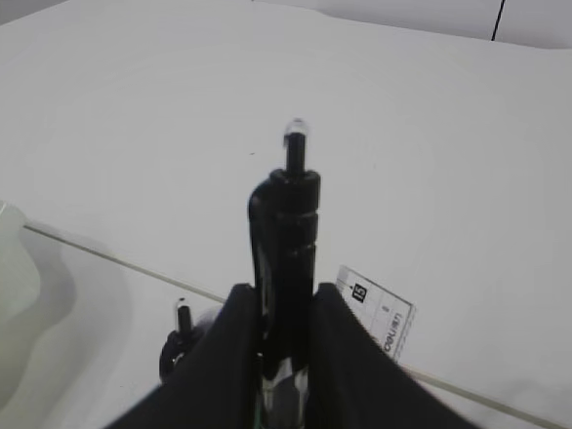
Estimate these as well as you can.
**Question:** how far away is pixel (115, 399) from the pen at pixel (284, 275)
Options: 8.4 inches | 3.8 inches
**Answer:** 8.4 inches

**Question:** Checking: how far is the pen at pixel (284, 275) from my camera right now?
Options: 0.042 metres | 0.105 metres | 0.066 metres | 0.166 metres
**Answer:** 0.105 metres

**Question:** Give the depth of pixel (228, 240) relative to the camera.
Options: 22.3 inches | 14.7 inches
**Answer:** 14.7 inches

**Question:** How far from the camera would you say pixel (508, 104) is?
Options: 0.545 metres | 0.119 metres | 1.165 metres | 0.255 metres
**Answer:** 0.545 metres

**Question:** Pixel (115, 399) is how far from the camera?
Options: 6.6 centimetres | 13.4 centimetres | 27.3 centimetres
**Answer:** 27.3 centimetres

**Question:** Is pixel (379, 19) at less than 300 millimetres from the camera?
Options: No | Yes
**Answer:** No

